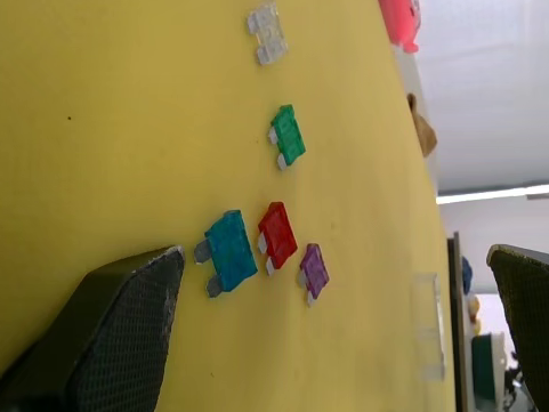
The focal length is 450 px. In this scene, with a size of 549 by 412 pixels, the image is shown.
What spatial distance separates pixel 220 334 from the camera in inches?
4.57

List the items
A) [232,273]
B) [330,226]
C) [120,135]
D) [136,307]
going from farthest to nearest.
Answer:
[330,226] → [232,273] → [120,135] → [136,307]

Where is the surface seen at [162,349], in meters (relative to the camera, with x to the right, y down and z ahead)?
(-0.020, 0.026, 0.081)

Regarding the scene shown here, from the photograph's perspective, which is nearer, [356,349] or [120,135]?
[120,135]

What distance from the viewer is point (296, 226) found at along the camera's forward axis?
172 mm

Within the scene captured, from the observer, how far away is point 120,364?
0.066 metres

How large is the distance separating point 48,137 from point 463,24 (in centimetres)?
105.8

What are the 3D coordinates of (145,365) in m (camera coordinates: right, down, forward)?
(-0.021, 0.026, 0.074)

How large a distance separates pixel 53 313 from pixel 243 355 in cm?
6.4

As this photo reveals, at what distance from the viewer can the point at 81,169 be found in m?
0.082

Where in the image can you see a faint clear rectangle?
[428,330]

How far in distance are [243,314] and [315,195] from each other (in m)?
0.081

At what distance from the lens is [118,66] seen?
0.095 m

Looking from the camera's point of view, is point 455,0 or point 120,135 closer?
point 120,135

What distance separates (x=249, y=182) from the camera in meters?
0.142

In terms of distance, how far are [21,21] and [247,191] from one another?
7.7 centimetres

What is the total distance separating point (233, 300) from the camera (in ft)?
0.406

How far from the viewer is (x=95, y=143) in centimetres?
8.6
